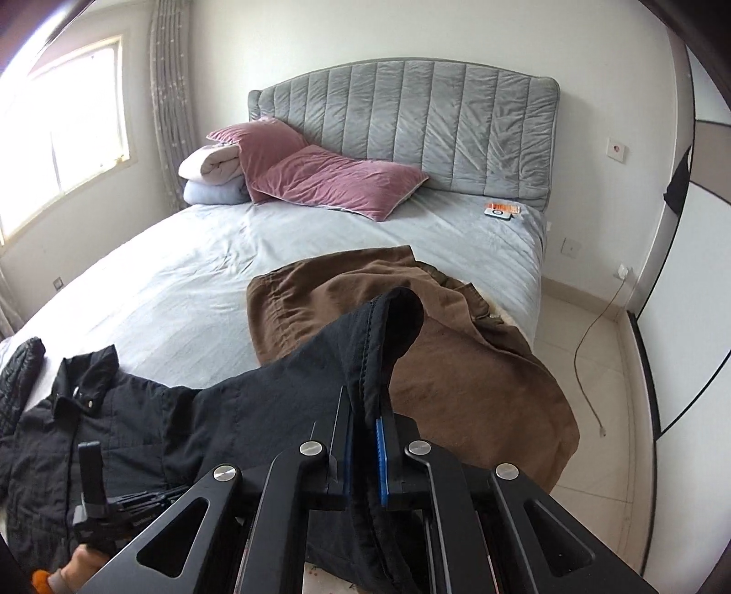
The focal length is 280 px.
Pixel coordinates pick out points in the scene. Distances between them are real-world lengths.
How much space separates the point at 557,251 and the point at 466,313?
1132mm

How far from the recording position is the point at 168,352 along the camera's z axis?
0.463m

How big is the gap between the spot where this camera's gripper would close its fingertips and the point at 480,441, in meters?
0.227

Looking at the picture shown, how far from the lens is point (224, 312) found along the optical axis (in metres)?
0.555

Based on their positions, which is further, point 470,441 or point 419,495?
point 470,441

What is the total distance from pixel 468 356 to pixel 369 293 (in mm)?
190

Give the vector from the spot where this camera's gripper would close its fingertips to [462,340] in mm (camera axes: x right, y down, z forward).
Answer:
(139, -7, 267)

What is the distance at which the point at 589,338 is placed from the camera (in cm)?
101.1

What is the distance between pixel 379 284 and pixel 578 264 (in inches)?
47.53

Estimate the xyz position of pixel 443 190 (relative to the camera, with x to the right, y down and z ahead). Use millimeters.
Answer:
(328, -551, 1076)

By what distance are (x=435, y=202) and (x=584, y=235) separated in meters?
0.748

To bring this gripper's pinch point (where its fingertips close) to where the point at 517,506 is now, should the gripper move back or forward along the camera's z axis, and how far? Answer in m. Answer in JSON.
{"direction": "back", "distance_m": 0.079}

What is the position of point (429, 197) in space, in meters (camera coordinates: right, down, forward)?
(0.255, -0.498, 1.042)

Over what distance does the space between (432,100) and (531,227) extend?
686mm

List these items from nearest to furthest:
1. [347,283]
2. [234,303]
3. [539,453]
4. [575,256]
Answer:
1. [539,453]
2. [347,283]
3. [234,303]
4. [575,256]

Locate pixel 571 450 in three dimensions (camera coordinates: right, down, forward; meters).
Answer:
(0.293, 0.185, 0.291)

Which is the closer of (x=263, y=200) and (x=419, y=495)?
(x=419, y=495)

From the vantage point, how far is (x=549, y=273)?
1.198 metres

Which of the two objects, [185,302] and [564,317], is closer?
[185,302]

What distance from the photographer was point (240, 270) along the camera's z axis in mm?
693

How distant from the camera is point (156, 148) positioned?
1578 mm

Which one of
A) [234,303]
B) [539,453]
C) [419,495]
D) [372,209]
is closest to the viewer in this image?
[419,495]

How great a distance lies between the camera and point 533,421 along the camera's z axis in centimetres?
30.7

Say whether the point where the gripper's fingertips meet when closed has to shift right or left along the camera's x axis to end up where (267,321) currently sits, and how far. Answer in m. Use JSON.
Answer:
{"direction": "left", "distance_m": 0.173}

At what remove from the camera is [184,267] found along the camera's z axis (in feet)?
2.440

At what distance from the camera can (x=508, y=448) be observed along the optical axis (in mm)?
277

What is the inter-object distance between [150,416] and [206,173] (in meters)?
1.153
